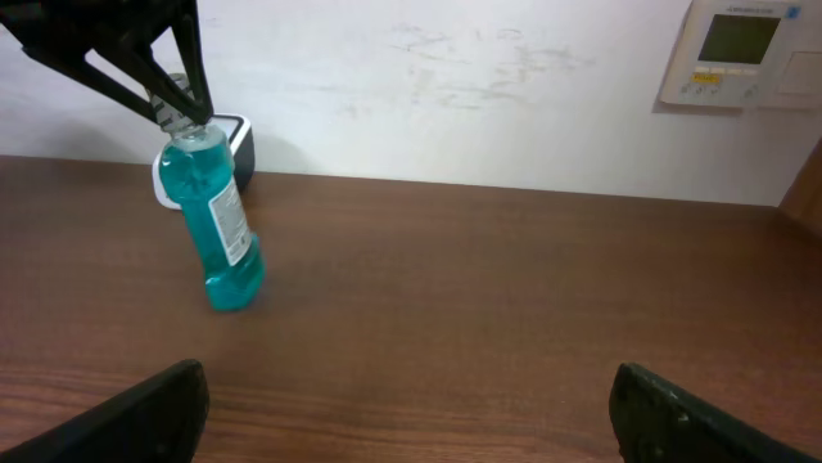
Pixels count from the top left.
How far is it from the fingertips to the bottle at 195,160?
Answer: approximately 24.5 centimeters
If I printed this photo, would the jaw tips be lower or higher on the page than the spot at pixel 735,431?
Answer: higher
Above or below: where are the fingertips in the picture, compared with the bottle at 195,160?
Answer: below
